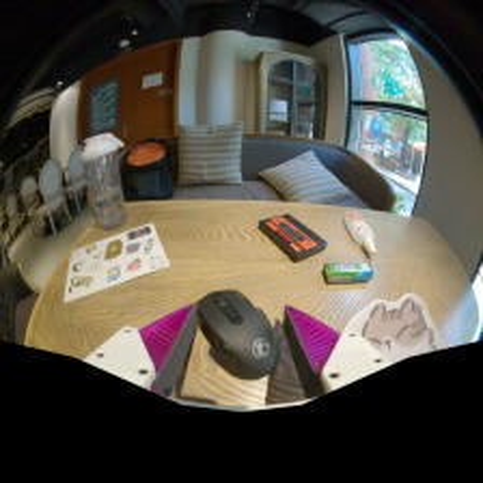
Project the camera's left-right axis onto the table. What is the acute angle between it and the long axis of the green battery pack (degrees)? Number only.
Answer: 3
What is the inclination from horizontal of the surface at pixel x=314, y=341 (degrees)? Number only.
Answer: 32
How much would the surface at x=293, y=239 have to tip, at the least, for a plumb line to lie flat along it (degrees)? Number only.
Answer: 88
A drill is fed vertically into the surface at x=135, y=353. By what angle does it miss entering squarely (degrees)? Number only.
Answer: 31
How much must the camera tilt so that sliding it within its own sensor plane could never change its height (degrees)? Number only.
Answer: 53
